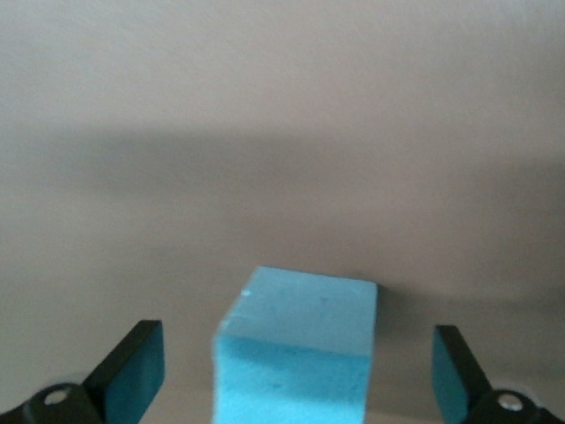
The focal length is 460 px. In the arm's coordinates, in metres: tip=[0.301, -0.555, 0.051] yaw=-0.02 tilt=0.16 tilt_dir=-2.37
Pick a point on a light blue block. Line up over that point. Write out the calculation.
Light blue block: at (296, 357)
Spot straight below the gripper: (304, 331)
Gap right in the picture: about -0.002 m
Gap up in the picture: about -0.005 m
Picture right, in the arm's axes = (cos(yaw), sin(yaw)) = (cos(-0.02), sin(-0.02)) = (1.000, -0.020)
Picture up, in the arm's axes = (-sin(yaw), cos(yaw)) = (0.020, 1.000)
Move = gap right * picture right + gap up * picture up = -0.002 * (1.000, -0.020) + (-0.005) * (0.020, 1.000) = (-0.002, -0.005) m
Target = tip + move = (0.301, -0.555) + (-0.002, -0.005) = (0.299, -0.560) m
Distance to move = sqrt((-0.002)^2 + (-0.005)^2) = 0.005 m
Already lined up (within 0.02 m)? 0.005 < 0.02, so yes
